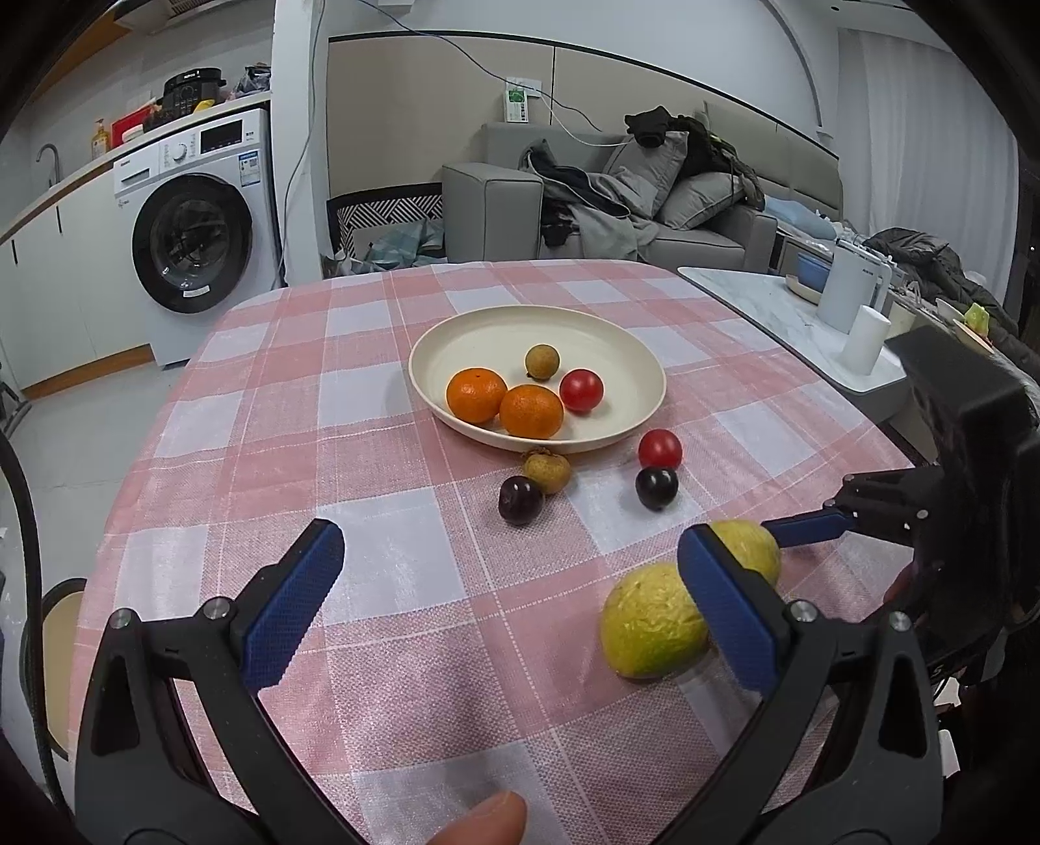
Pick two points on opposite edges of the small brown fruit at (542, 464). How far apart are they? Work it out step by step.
Actual size ≈ 3.4 cm
Endpoints: (529, 452), (565, 485)
Apparent size = √((565 - 529)² + (485 - 452)²) = 49 px
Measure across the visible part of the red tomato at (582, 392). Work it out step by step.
Actual size ≈ 3.6 cm
Endpoints: (565, 375), (595, 405)
Apparent size = √((595 - 565)² + (405 - 375)²) = 42 px
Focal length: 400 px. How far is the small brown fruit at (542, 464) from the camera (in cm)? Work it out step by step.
Depth = focal length · actual size / apparent size = 400 · 3.4 / 49 = 27.8 cm
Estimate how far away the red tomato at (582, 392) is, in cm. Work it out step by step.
Depth = focal length · actual size / apparent size = 400 · 3.6 / 42 = 34.3 cm
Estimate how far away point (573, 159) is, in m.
1.851
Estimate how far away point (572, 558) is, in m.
0.235
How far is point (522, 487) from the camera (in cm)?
24.7
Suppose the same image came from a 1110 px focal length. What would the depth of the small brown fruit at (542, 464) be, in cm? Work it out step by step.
Depth = focal length · actual size / apparent size = 1110 · 3.4 / 49 = 77.0 cm
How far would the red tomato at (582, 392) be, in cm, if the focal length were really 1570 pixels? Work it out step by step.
Depth = focal length · actual size / apparent size = 1570 · 3.6 / 42 = 134.6 cm
